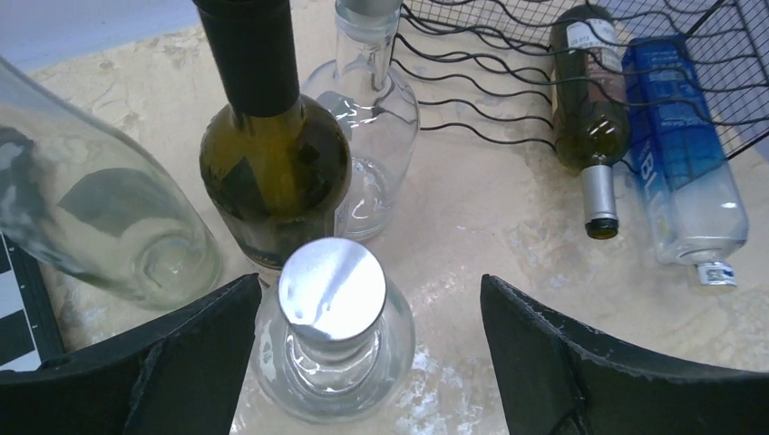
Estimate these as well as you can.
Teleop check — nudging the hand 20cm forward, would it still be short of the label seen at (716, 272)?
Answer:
No
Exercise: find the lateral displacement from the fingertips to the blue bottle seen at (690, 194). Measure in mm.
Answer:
Right by 295mm
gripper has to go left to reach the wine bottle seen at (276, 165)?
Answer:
Yes
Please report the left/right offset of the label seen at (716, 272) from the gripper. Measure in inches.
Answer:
Right by 11.7in
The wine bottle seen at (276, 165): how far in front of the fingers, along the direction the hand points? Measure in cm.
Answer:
Approximately 5.0cm
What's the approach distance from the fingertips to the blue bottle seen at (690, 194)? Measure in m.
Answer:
Approximately 0.182m
